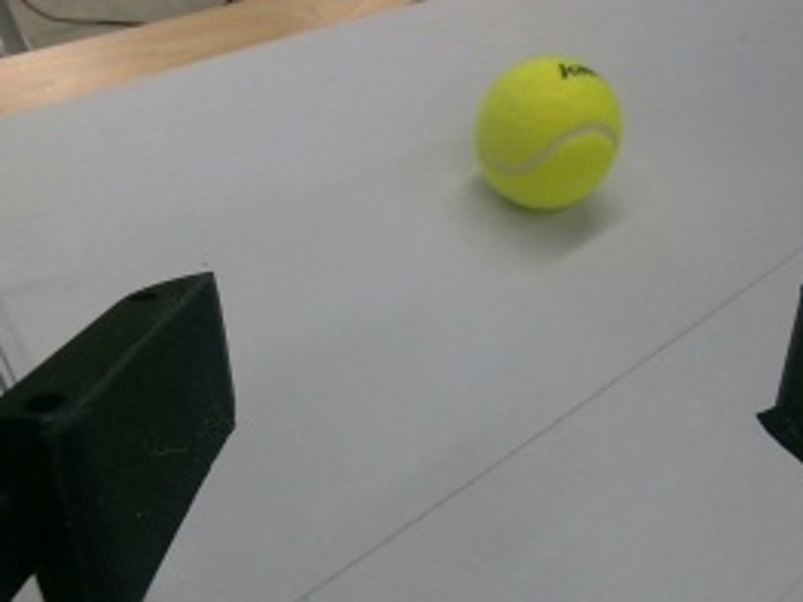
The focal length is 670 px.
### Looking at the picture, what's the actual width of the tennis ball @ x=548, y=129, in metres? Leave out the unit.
0.060

